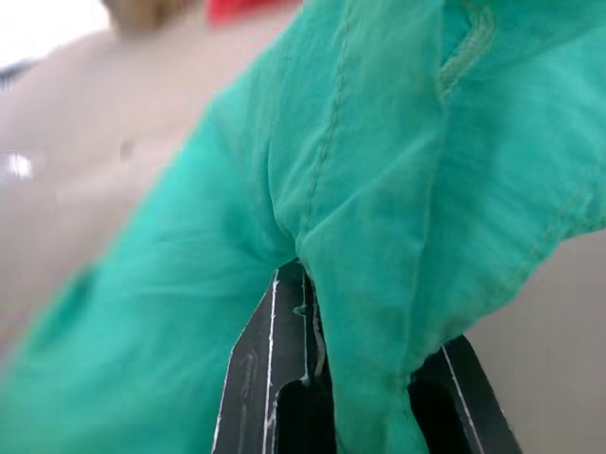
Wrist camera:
Estimate the true distance between the point at (328, 376) and the point at (297, 61). Give it in mm. Answer: 67
I want the depth gap: how far behind the point at (297, 61) is the point at (124, 144) in mm? Answer: 257
Of the point at (116, 164) and the point at (284, 174), which sits deeper in the scene? Answer: point at (116, 164)
